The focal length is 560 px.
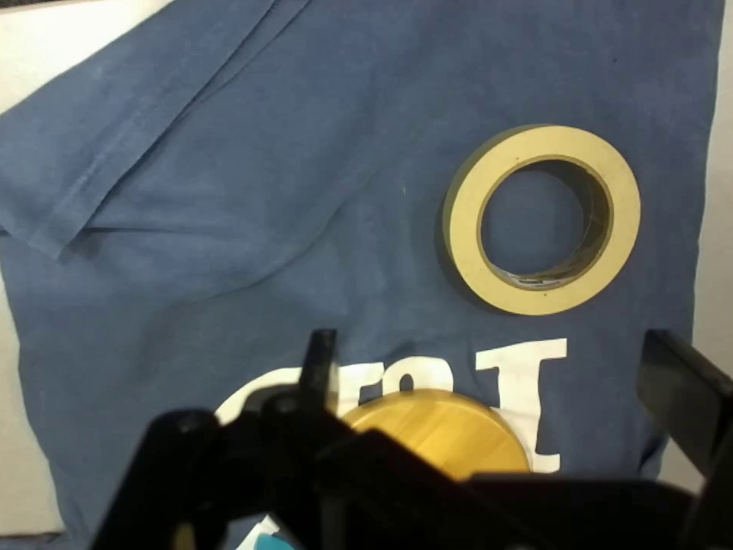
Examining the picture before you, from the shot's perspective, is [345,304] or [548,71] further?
[345,304]

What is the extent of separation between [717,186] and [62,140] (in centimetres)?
39.2

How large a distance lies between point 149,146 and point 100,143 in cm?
2.5

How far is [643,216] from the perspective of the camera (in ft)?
1.161

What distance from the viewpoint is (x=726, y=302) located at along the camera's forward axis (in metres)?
0.381

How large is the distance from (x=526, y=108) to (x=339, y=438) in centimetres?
28.0

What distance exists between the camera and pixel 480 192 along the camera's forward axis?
0.323 m

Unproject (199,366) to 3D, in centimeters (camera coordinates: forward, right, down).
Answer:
(37.5, -11.1, 6.1)

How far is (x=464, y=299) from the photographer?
1.215 feet

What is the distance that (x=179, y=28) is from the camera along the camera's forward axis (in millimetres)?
300

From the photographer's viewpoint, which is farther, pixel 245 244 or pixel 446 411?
pixel 446 411

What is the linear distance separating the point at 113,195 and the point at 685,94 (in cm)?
34.4

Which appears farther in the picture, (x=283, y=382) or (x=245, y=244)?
(x=283, y=382)

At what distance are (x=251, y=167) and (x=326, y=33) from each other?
0.285 ft

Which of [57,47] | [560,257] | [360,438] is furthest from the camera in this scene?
[560,257]

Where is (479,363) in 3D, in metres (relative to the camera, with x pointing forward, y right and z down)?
(0.388, 0.079, 0.062)

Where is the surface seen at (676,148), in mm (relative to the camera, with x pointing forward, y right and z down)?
(341, 191, -78)

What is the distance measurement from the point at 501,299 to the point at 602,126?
12.0cm

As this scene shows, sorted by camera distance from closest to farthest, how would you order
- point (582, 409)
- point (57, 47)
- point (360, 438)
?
point (360, 438)
point (57, 47)
point (582, 409)

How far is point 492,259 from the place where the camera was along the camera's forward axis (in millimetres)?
360

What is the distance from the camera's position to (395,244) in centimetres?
35.6

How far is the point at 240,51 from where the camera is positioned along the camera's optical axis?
311 mm

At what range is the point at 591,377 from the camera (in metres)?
0.395
